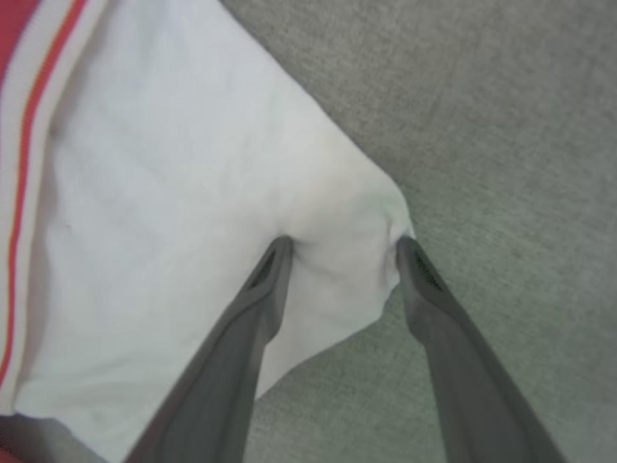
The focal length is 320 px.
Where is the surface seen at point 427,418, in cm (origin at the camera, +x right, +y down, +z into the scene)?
(4.2, 6.6, 10.5)

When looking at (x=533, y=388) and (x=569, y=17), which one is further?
(x=533, y=388)

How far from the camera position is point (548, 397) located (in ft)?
0.321

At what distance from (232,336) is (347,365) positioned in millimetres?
47

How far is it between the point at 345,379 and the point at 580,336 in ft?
0.259

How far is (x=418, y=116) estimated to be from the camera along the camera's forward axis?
0.279 ft

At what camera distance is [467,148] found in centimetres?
8.5

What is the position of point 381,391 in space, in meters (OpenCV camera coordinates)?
(0.025, 0.055, 0.105)

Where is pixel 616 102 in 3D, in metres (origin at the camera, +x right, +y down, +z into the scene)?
(0.085, -0.036, 0.076)

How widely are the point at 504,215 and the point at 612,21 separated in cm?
5.9

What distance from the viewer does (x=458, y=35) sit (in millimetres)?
77

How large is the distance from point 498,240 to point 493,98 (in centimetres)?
4.1

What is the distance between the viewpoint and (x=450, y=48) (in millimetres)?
78

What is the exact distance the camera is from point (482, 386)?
2.33 inches

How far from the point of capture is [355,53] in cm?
8.4

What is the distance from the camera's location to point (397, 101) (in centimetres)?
8.5

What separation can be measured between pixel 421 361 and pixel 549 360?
1.68 inches

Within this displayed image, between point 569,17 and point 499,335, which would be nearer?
point 569,17

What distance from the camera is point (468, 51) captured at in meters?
0.078

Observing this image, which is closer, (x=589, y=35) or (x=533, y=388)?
(x=589, y=35)

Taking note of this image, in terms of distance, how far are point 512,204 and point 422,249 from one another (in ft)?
0.097
